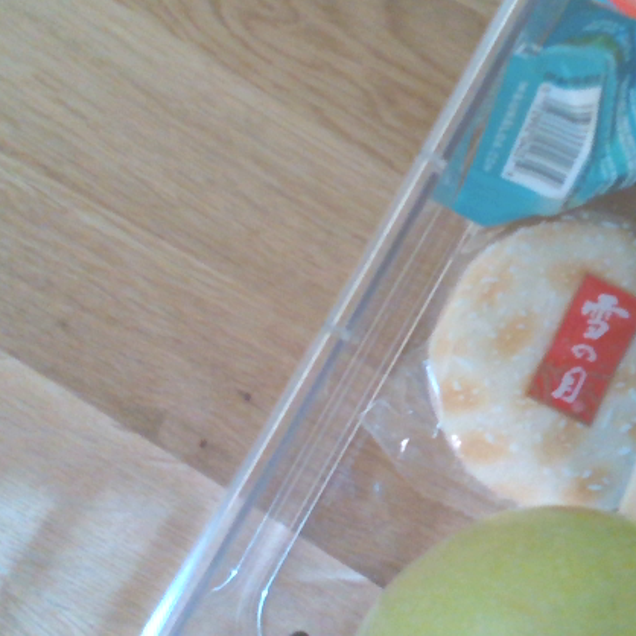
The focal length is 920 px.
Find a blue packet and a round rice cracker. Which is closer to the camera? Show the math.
Blue packet: pixel (583, 119), depth ≈ 19.2 cm
Round rice cracker: pixel (560, 358), depth ≈ 22.7 cm
Comparison: 19.2 < 22.7
Answer: blue packet
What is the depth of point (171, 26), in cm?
25.7
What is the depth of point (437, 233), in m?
0.252
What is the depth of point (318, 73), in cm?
25.6
